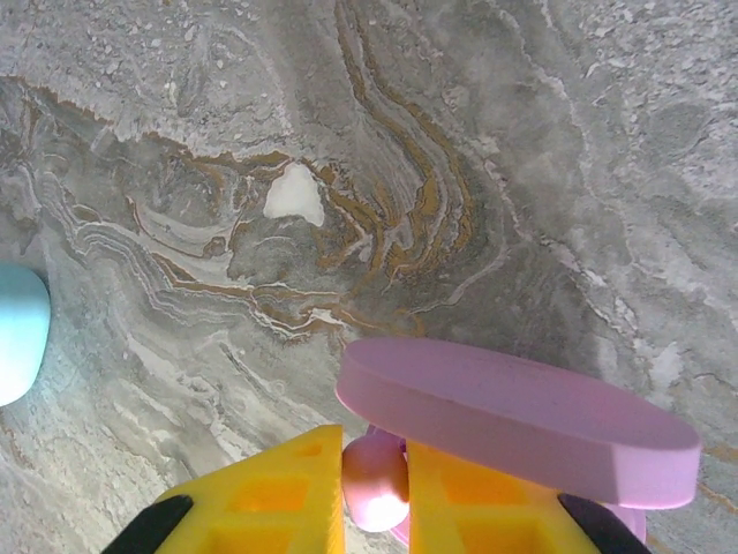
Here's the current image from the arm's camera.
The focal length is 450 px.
Estimate the camera's range to the point at <261, 245>.
(A) 19.8cm
(B) 14.0cm
Answer: (B)
How far does the camera sit from the point at <102, 516>?
(A) 34.6cm
(B) 16.8cm
(C) 70.9cm
(D) 8.2cm
Answer: (B)
How far is the open pink case at <519, 421> from me, looking through this camera?
(A) 11.7cm
(B) 6.0cm
Answer: (B)
the point at <347, 365> further than 10cm from cam
(A) Yes
(B) No
Answer: (B)
